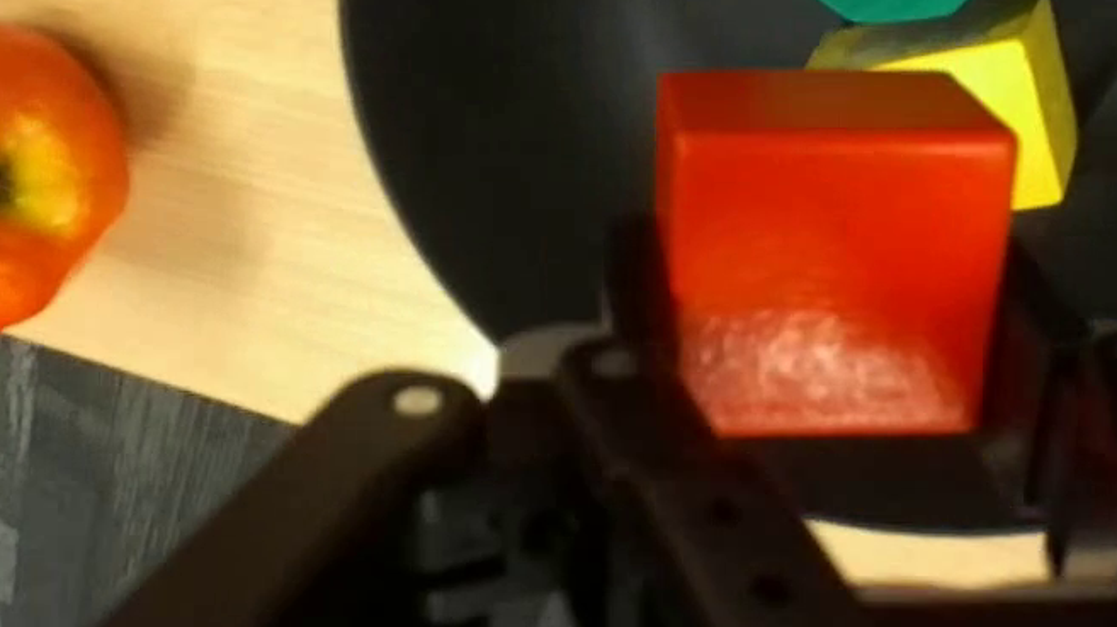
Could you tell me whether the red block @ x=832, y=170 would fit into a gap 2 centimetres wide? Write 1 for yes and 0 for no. 0
